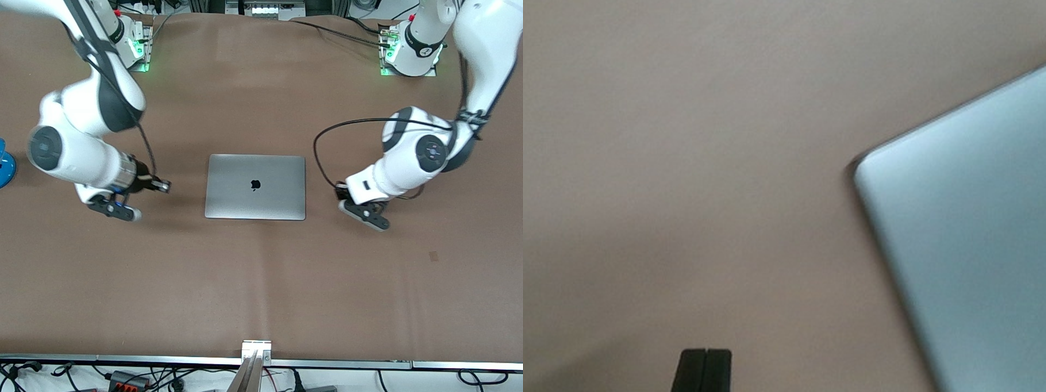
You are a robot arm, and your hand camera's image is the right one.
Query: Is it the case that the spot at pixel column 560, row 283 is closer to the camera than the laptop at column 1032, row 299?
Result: Yes.
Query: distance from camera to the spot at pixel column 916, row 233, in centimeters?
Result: About 29.4 centimeters.
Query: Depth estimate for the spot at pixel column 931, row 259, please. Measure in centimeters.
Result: About 29.8 centimeters.
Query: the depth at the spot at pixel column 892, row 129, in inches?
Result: About 11.4 inches.
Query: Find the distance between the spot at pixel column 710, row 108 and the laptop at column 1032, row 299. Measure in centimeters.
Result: About 21.9 centimeters.
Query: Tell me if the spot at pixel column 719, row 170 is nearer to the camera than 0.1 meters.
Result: No.
